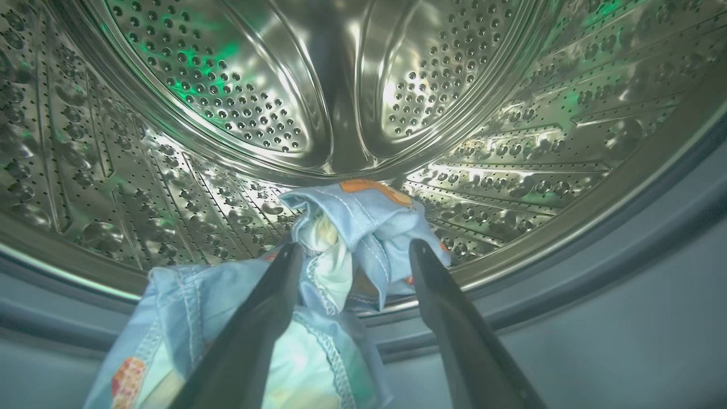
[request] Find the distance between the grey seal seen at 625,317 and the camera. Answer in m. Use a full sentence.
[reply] The depth of the grey seal seen at 625,317 is 0.104 metres.
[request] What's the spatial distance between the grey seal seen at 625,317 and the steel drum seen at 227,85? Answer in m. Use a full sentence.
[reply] From the grey seal seen at 625,317 to the steel drum seen at 227,85 it is 0.415 metres.
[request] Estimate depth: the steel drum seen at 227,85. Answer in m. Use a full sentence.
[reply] Looking through the camera, the steel drum seen at 227,85 is about 0.343 metres away.
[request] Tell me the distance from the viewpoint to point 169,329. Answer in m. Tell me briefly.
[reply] The scene depth at point 169,329 is 0.123 metres.
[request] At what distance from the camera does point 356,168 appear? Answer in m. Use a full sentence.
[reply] From the viewpoint of this photo, point 356,168 is 0.427 metres away.
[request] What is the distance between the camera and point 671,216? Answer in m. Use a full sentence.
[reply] From the viewpoint of this photo, point 671,216 is 0.101 metres away.
